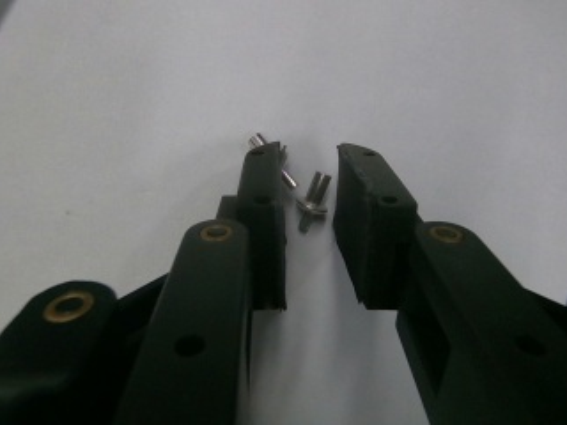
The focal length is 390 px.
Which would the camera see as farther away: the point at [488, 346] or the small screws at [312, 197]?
The small screws at [312, 197].
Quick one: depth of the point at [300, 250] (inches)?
4 inches.
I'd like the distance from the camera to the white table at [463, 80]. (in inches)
5 inches.
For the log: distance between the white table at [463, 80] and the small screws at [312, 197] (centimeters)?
7 centimeters.
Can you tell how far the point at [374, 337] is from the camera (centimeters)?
11 centimeters.
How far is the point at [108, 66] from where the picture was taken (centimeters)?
11 centimeters.
